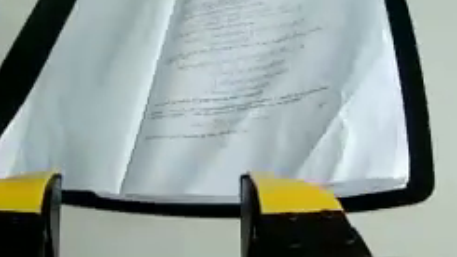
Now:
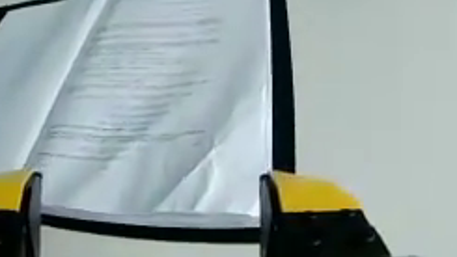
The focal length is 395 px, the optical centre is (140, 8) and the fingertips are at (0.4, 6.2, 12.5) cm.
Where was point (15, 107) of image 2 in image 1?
[112, 88]
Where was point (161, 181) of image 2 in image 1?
[290, 151]
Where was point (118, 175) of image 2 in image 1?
[240, 151]
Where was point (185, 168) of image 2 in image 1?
[315, 132]
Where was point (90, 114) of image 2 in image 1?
[197, 85]
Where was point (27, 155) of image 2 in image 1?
[133, 141]
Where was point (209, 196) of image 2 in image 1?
[347, 161]
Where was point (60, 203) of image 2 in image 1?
[180, 191]
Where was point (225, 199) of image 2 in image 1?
[364, 162]
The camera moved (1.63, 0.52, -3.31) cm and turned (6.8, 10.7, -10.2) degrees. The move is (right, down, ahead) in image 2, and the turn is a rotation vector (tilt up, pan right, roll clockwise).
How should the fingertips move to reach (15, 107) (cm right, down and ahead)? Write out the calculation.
In image 1: (112, 88)
Lens distortion: too large to triangulate
Depth ≈ 35.9 cm
Right of the camera ≈ -12.0 cm
Down from the camera ≈ 9.5 cm
From the fingertips = (right, down, depth) - fingertips = (-12.0, 9.5, 35.9) - (0.4, 6.2, 12.5) = (-12.4, 3.3, 23.4) cm
Would closing now pinch that exact spot? no
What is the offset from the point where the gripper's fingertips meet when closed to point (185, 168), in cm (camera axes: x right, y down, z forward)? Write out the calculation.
In image 1: (315, 132)
Lens distortion: too large to triangulate
Depth ≈ 23.5 cm
Right of the camera ≈ 2.9 cm
Down from the camera ≈ 10.2 cm
From the fingertips = (right, down, depth) - fingertips = (2.9, 10.2, 23.5) - (0.4, 6.2, 12.5) = (2.5, 4.0, 11.0) cm
Would closing now pinch that exact spot? no
